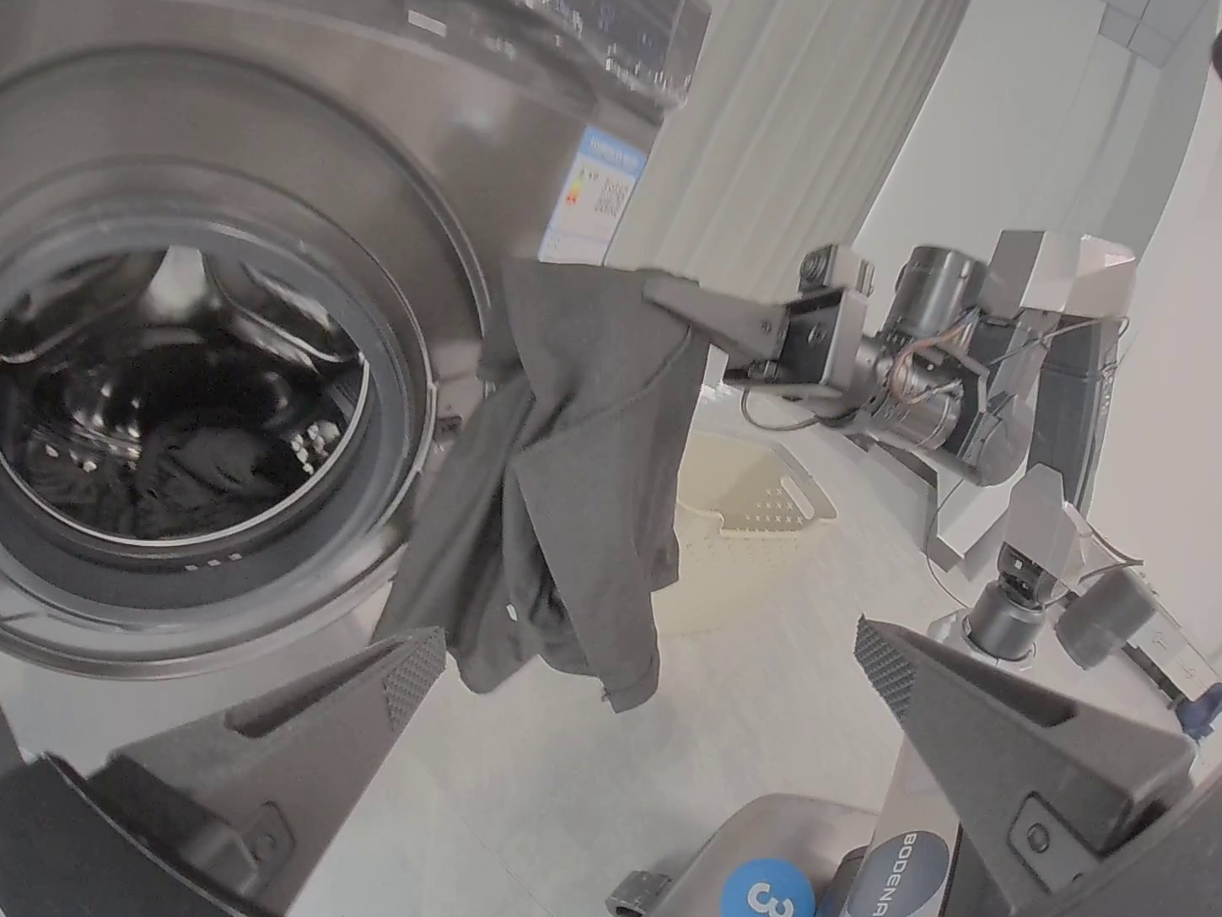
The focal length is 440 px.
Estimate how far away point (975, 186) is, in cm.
169.1
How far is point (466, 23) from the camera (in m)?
0.157
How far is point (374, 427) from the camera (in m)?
0.304
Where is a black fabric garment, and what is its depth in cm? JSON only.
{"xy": [542, 547], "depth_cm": 20.3}
